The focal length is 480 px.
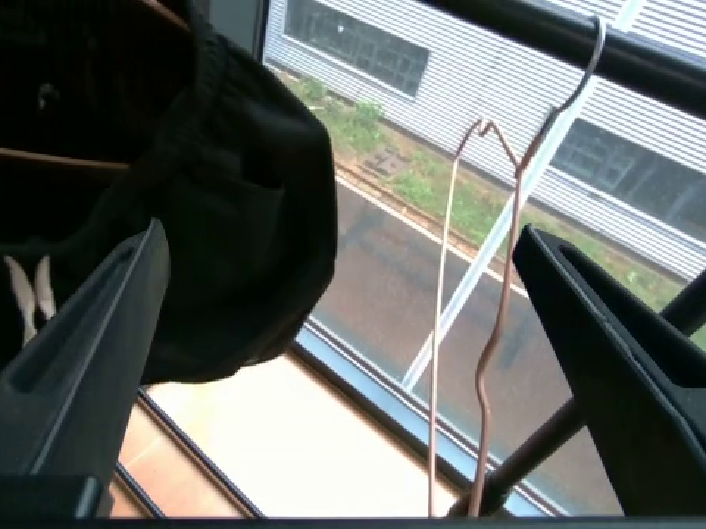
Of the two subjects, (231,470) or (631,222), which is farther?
(231,470)

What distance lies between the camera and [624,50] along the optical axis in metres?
0.415

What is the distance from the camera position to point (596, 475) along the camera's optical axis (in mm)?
1100

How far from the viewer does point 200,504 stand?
3.281ft

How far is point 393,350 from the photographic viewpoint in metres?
1.224

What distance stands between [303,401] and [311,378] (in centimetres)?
7.0

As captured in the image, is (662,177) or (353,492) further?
(353,492)

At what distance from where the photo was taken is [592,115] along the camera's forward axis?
2.293 ft

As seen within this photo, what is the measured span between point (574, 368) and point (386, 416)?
1108mm

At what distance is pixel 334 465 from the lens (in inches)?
43.93

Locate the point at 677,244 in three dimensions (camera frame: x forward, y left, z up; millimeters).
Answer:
(737, -473, 29)

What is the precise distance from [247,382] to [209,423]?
14.2 centimetres

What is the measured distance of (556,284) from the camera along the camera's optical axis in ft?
0.483

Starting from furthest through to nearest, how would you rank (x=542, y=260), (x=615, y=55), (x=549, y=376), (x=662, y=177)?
(x=549, y=376) > (x=662, y=177) > (x=615, y=55) > (x=542, y=260)

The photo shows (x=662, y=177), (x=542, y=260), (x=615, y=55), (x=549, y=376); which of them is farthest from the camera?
(x=549, y=376)

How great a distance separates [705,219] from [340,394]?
849 mm

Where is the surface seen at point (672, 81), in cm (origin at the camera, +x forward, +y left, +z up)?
(41.0, -26.0, 14.9)

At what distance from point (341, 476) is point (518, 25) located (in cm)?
98.3

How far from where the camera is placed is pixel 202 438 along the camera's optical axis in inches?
42.89

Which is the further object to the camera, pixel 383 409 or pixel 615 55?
pixel 383 409

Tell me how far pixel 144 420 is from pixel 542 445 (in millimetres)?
968

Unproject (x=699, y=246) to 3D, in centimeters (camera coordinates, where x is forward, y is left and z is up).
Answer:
(72.4, -49.4, 2.6)

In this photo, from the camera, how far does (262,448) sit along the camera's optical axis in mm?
1105
